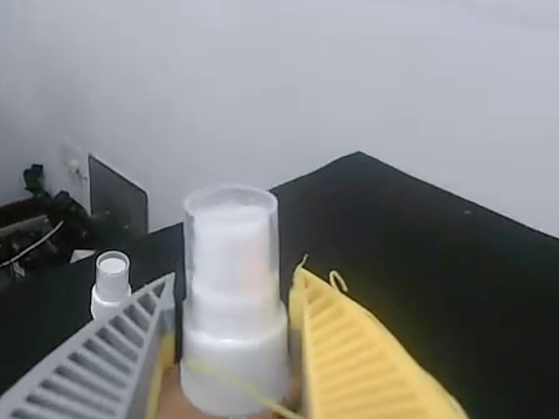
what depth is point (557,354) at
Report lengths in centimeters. around 52 cm
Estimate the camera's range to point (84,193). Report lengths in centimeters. around 156 cm
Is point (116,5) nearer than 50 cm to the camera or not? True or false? false
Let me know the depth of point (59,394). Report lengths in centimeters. around 9 cm
